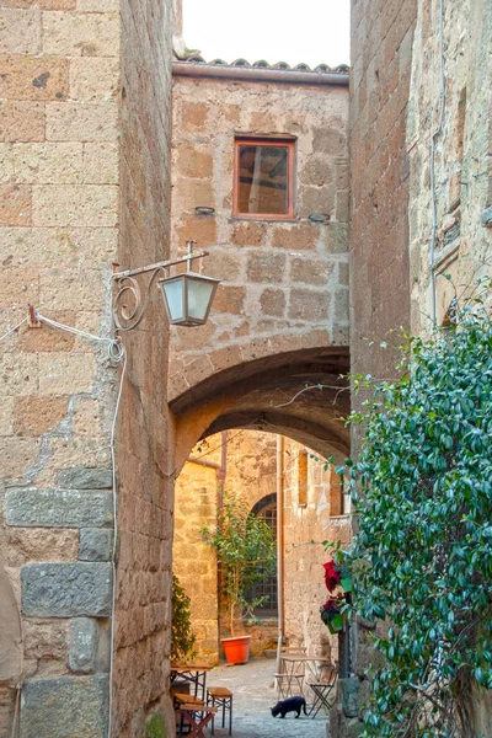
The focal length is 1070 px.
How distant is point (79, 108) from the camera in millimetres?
5473

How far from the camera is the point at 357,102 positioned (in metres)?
8.77

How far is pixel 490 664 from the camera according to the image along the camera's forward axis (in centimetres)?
404

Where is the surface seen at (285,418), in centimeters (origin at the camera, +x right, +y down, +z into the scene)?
(48, 60, 1302)

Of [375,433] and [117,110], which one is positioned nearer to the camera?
[375,433]

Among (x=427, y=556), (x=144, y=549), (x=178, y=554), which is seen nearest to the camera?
(x=427, y=556)

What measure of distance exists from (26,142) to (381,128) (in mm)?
3237

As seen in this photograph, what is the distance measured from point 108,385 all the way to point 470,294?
1.85 metres

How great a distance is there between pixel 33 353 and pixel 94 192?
87 cm

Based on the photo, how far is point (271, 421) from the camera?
516 inches

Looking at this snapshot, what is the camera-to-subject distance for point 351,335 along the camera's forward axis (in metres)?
8.75

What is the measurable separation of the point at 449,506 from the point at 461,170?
2.31m

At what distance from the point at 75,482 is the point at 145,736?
2089 millimetres

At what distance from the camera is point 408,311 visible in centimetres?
694

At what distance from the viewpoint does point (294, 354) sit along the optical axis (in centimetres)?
901

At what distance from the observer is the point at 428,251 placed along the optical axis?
6.40 meters

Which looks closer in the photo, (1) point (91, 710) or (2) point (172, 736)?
(1) point (91, 710)

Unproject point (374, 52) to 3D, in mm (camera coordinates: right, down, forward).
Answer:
(981, -2416, 8195)

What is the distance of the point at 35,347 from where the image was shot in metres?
5.31

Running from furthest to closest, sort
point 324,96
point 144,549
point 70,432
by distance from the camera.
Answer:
point 324,96, point 144,549, point 70,432

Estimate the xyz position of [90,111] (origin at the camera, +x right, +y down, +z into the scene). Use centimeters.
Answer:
(-79, -131, 546)

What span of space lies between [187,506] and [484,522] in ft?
48.8

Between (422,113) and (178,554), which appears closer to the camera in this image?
(422,113)
